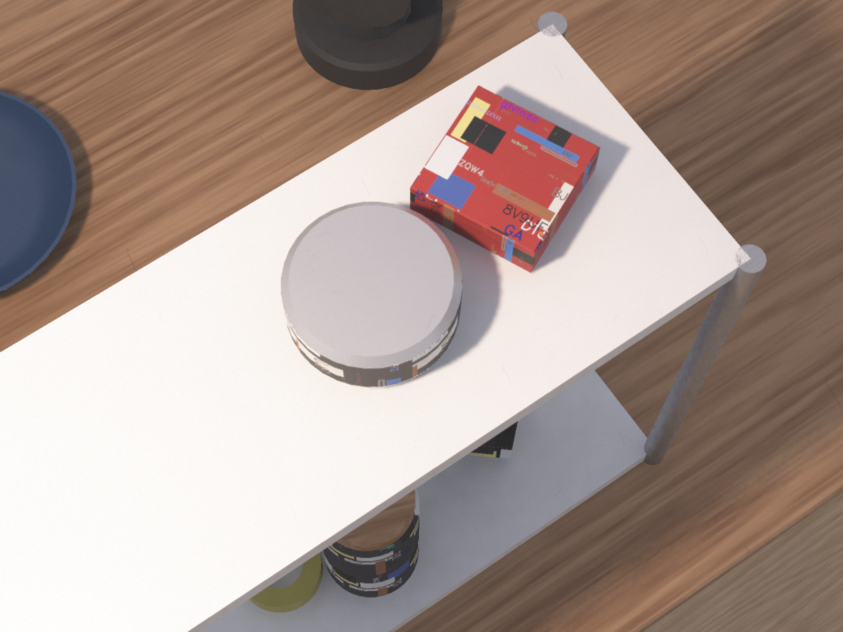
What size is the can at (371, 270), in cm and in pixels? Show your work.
Actual size ≈ 8.8 cm
Opposite edges: (371, 202), (371, 387)
Apparent size = 387 − 202 = 185 px
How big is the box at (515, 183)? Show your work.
Actual size ≈ 7.1 cm
Opposite edges: (440, 143), (568, 212)
Apparent size = √((568 − 440)² + (212 − 143)²) = 145 px
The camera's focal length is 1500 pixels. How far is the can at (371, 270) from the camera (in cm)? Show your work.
Depth = focal length × actual size / apparent size = 1500 × 8.8 / 185 = 71.4 cm
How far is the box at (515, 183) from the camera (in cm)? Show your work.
Depth = focal length × actual size / apparent size = 1500 × 7.1 / 145 = 73.4 cm
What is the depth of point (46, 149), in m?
1.104
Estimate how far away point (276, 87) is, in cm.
115.4
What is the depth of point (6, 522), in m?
0.688
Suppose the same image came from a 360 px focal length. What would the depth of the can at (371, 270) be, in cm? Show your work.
Depth = focal length × actual size / apparent size = 360 × 8.8 / 185 = 17.1 cm
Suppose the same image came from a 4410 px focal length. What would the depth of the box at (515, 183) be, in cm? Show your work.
Depth = focal length × actual size / apparent size = 4410 × 7.1 / 145 = 215.9 cm
